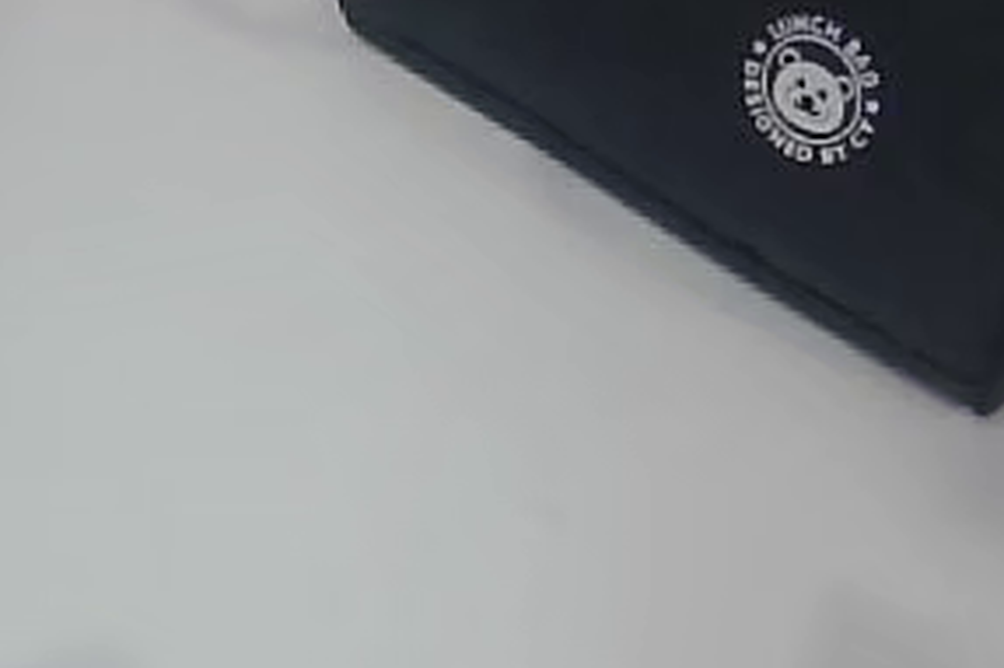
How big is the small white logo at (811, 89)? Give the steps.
Real span ≈ 3.2 cm
Edge pixels: (811, 15), (811, 162)
Apparent span = 162 - 15 = 147 px
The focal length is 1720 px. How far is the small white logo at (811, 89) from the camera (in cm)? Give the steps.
Depth = focal length * real span / apparent span = 1720 * 3.2 / 147 = 37.4 cm
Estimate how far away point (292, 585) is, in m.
0.347
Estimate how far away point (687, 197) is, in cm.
40.0
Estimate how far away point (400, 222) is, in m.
0.408
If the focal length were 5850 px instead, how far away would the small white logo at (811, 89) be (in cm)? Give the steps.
Depth = focal length * real span / apparent span = 5850 * 3.2 / 147 = 127.3 cm
